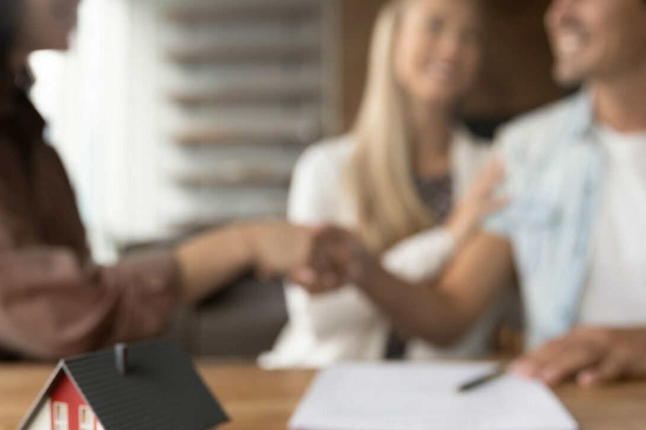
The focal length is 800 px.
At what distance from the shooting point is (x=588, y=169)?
1.64m

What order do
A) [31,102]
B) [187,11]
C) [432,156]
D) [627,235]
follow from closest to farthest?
[31,102]
[627,235]
[432,156]
[187,11]

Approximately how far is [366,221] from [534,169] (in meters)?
0.51

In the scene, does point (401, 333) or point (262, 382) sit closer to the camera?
point (262, 382)

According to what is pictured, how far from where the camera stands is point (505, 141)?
1.81m

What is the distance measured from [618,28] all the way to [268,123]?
4.55 m

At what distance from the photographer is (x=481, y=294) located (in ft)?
5.34

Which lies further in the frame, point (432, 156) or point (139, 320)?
point (432, 156)

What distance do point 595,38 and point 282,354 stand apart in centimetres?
104

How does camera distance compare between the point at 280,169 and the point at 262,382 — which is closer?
the point at 262,382

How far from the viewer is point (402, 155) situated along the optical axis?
7.06 feet

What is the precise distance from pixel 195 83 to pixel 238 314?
3286 mm

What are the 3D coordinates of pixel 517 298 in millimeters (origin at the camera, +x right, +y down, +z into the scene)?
(505, 218, 2084)

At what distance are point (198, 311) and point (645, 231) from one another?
199cm

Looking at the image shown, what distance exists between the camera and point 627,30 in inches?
66.2

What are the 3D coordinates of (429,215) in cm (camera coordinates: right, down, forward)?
(28, 0, 208)

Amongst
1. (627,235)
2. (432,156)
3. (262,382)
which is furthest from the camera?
(432,156)

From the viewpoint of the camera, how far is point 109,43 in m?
5.13

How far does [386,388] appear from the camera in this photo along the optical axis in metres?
0.89

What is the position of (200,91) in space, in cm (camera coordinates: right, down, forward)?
(-92, -93, 602)

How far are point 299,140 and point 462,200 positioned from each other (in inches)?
164

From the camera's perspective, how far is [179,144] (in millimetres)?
6091

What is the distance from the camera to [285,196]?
6051 millimetres
